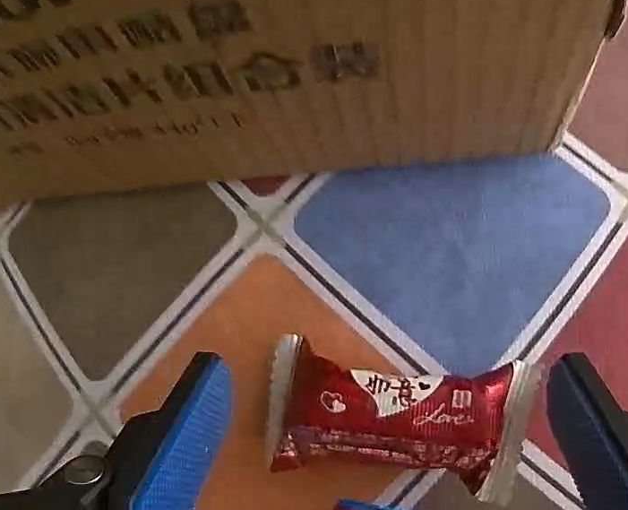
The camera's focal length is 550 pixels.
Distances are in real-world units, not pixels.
direct distance the spot at (x=256, y=147)–the spot at (x=351, y=244) ... 37 millimeters.
the spot at (x=165, y=297) camera distance ... 155 millimeters.
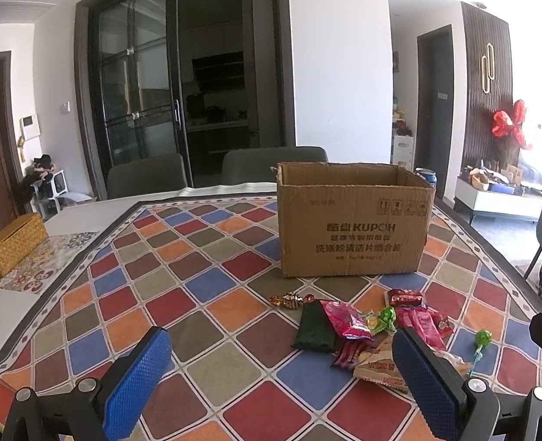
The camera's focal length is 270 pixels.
direct distance the spot at (x=157, y=194)–the spot at (x=131, y=102) ... 1189 millimeters.
the spot at (x=61, y=230) camera distance ... 717 millimeters.
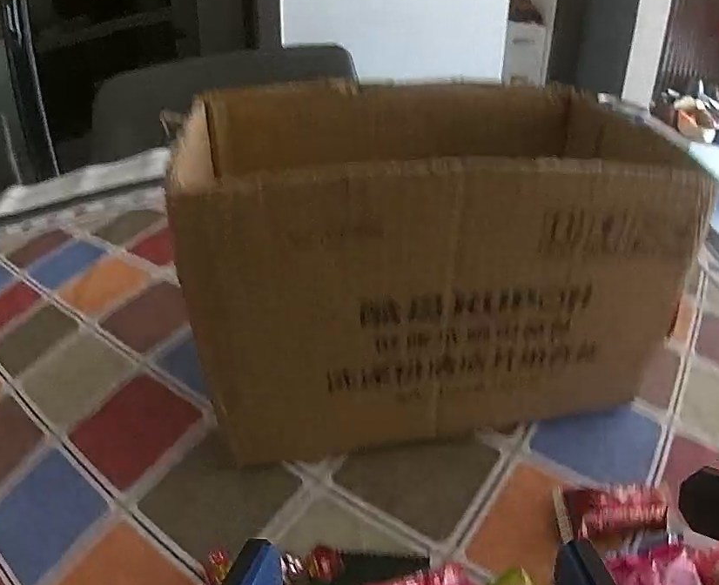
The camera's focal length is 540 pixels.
direct distance the spot at (x=310, y=34)–the spot at (x=703, y=446) ... 1319 millimeters.
the spot at (x=620, y=581) camera distance ... 182 millimeters.
